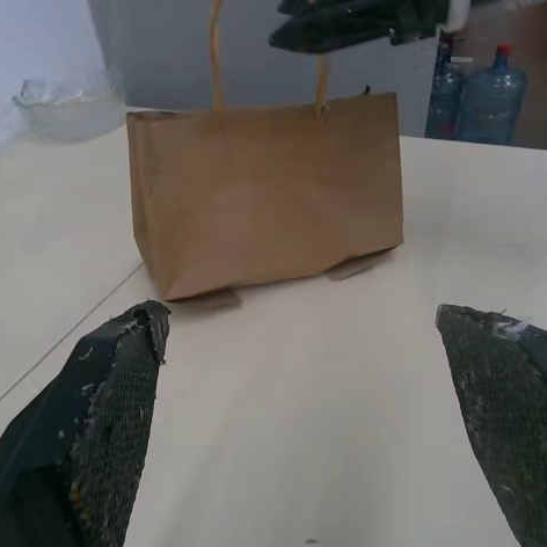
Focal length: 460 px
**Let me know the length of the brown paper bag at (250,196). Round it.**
A ruler laid along the brown paper bag at (250,196) would read about 20 cm.

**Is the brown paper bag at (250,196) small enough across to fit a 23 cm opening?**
yes

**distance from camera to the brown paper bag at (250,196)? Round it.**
The distance between the lens and the brown paper bag at (250,196) is 34 cm.

